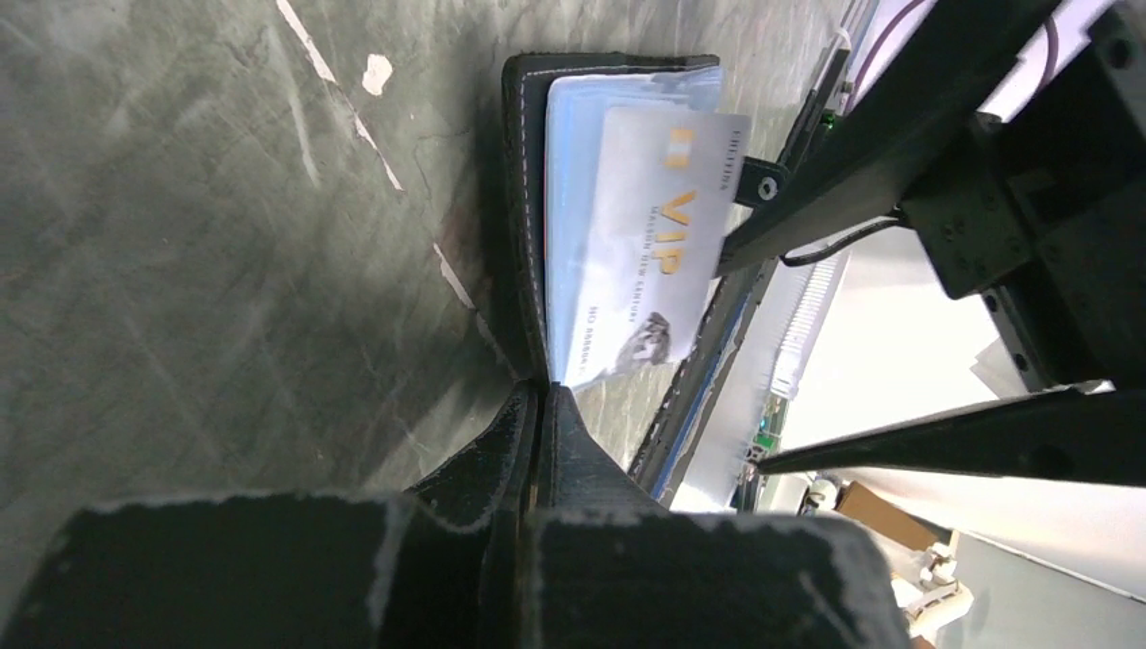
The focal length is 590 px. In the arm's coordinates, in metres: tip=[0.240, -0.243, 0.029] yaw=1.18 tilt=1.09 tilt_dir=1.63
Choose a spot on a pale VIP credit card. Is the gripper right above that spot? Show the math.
Pale VIP credit card: pixel (670, 149)
Going straight down, the gripper lands at: (477, 371)
Offset right in the image ≈ 0.052 m
Offset up in the image ≈ 0.054 m
Image right, in the arm's axes = (cos(yaw), sin(yaw)) = (cos(1.18), sin(1.18)) = (0.381, 0.925)
Image up, in the arm's axes = (-sin(yaw), cos(yaw)) = (-0.925, 0.381)
Move = offset right × image right + offset up × image up = 0.052 × (0.381, 0.925) + 0.054 × (-0.925, 0.381) = (-0.030, 0.069) m
New position = tip + move = (0.240, -0.243) + (-0.030, 0.069) = (0.210, -0.174) m
Length of the move = √((-0.030)² + 0.069²) = 0.075 m
Lined up (within 0.02 m)? 0.075 ≥ 0.02, so no
